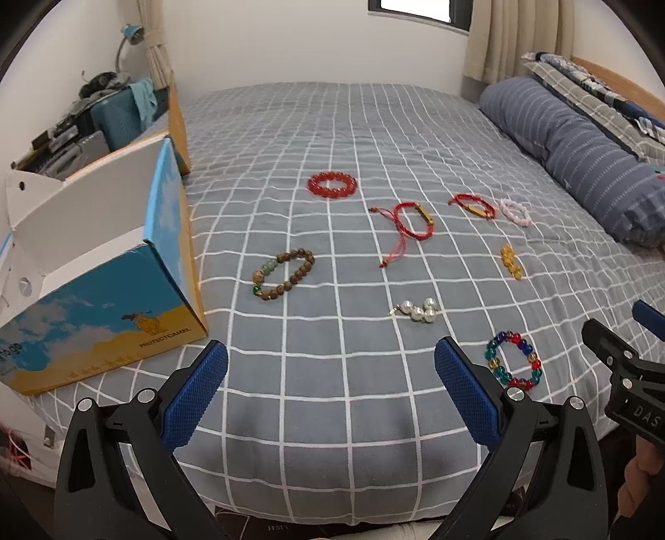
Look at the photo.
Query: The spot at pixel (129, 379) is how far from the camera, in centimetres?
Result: 16.6 centimetres
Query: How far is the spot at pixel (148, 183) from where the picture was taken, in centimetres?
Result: 27.0 centimetres
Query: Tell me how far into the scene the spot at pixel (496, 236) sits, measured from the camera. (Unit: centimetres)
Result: 30.0 centimetres
